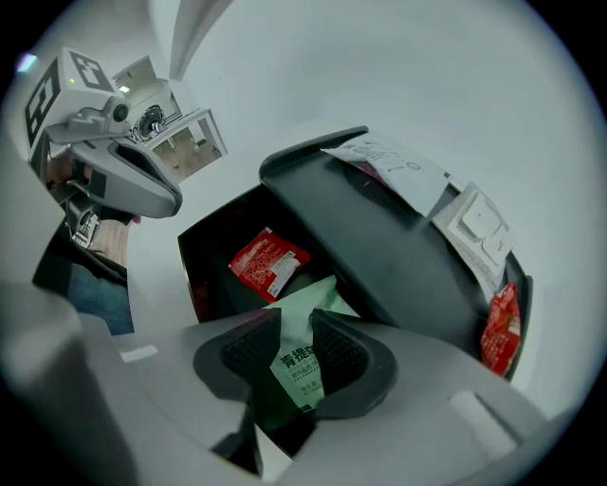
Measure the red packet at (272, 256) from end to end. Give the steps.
Physical size ≈ 5.7 cm
Endpoints: (248, 286), (287, 240)
Apparent size = sqrt((287 - 248)^2 + (286 - 240)^2) = 60 px
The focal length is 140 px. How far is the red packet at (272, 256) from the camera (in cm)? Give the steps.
Depth = focal length * physical size / apparent size = 140 * 5.7 / 60 = 13.3 cm
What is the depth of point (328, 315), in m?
0.096
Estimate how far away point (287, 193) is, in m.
0.100
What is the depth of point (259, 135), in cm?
71.9
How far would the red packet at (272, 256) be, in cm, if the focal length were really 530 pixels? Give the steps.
Depth = focal length * physical size / apparent size = 530 * 5.7 / 60 = 50.4 cm
